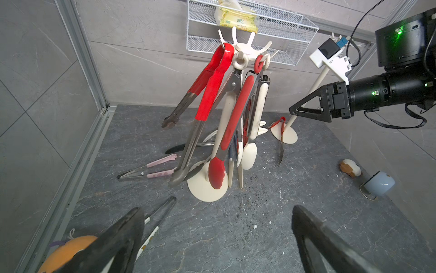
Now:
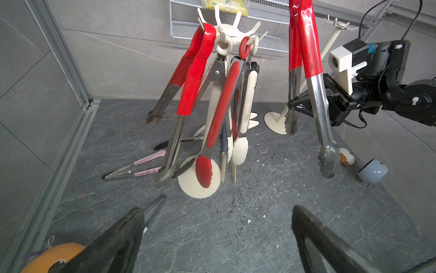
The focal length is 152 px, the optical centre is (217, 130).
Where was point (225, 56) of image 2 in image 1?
[241, 70]
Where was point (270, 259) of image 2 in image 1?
[276, 265]
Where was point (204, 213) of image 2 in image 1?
[212, 217]
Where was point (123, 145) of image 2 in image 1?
[137, 148]
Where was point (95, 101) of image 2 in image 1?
[112, 107]
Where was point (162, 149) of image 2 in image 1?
[173, 153]
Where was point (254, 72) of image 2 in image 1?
[265, 84]
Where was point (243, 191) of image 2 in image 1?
[249, 197]
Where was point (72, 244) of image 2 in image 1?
[91, 236]
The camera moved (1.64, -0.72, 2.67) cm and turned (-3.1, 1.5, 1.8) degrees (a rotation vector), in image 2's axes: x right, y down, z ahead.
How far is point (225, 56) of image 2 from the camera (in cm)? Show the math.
Match in image 1: (241, 70)
Lens distortion: small, but non-square pixels can throw off triangulation
Depth ≈ 19.9 cm
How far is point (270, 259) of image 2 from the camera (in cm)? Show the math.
Match in image 1: (276, 265)
Lens distortion: small, but non-square pixels can throw off triangulation
Depth ≈ 38.7 cm
